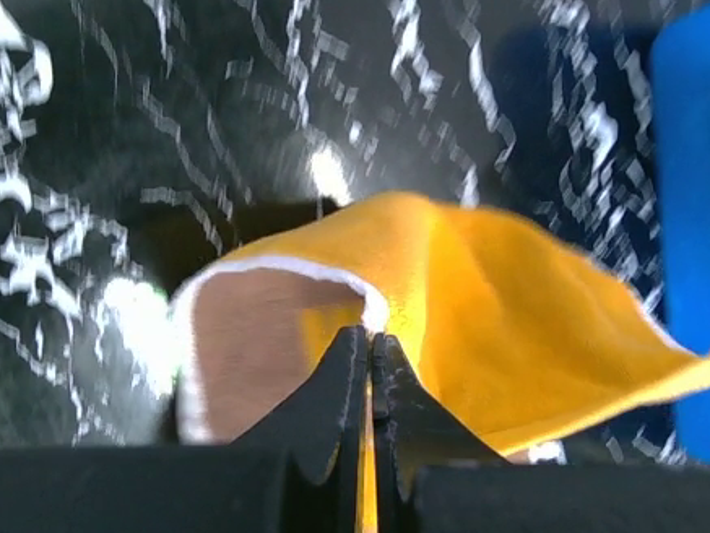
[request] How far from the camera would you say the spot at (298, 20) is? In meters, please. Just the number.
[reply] 0.308
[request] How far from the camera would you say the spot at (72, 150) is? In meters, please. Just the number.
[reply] 0.262
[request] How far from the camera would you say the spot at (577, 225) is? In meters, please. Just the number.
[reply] 0.422
